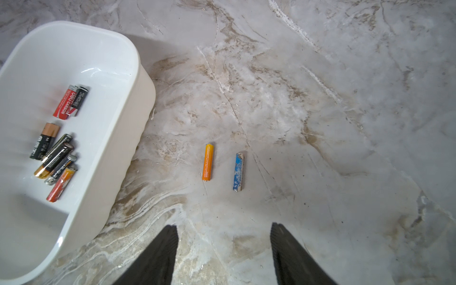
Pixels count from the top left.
### my fingertips and the orange battery at pixel (208, 165): how far apart? Use a full sentence.
The separation between the fingertips and the orange battery at pixel (208, 165) measures 10.8 centimeters.

### my fingertips and the storage box at pixel (128, 123): how far apart? Use a full sentence.
The separation between the fingertips and the storage box at pixel (128, 123) measures 15.5 centimeters.

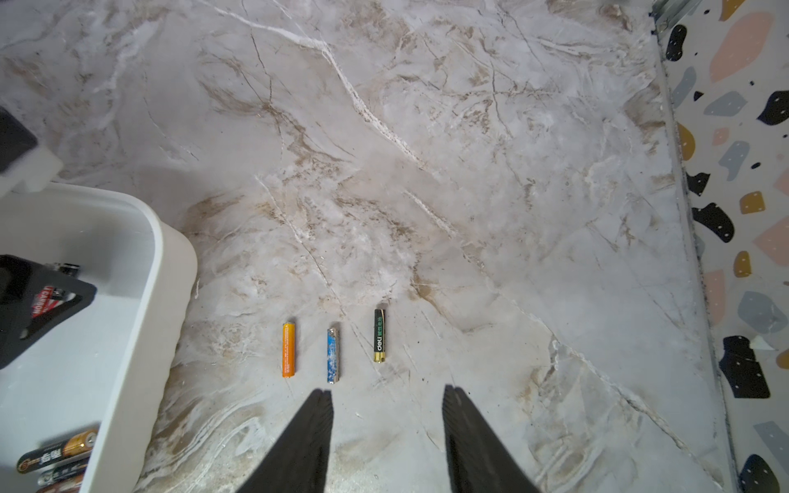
### my fingertips and the blue battery at pixel (334, 355): how far apart? Use a full sentence.
The separation between the fingertips and the blue battery at pixel (334, 355) measures 16.2 centimeters.

### my fingertips and the orange battery at pixel (289, 350): how far apart? Use a full sentence.
The separation between the fingertips and the orange battery at pixel (289, 350) measures 17.8 centimeters.

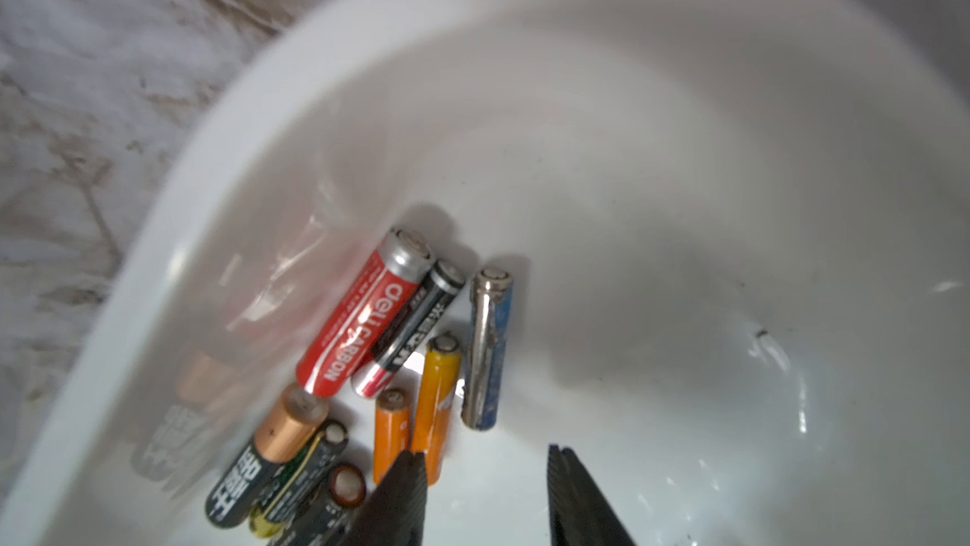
### my fingertips and the batteries at pixel (394, 406): how far apart? Use a full sentence.
The separation between the fingertips and the batteries at pixel (394, 406) measures 3.2 centimeters.

### my fingertips and the orange cells at pixel (438, 403): how far apart? Use a full sentence.
The separation between the fingertips and the orange cells at pixel (438, 403) measures 2.3 centimeters.

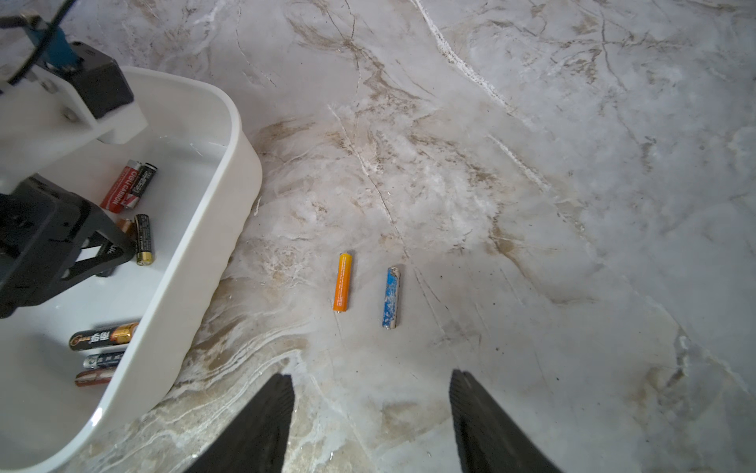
### my fingertips and the orange battery at pixel (343, 282): how far apart? Use a full sentence.
The separation between the fingertips and the orange battery at pixel (343, 282) measures 11.7 centimeters.

### my fingertips and the blue battery at pixel (392, 297): how far apart? Use a full sentence.
The separation between the fingertips and the blue battery at pixel (392, 297) measures 10.7 centimeters.

